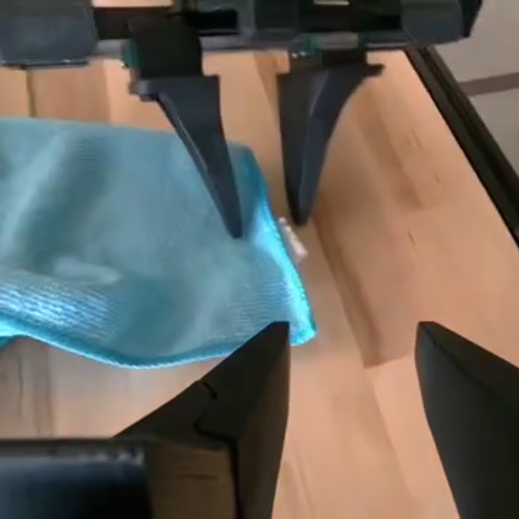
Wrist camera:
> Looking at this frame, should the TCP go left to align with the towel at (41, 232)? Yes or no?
Yes.
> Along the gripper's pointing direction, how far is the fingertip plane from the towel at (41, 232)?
9.5 cm or so.
